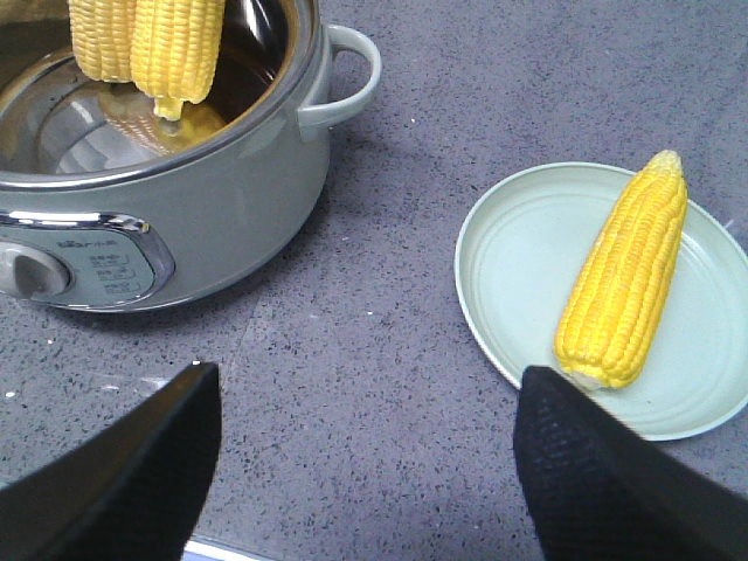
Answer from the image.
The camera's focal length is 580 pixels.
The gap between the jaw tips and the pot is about 19 centimeters.
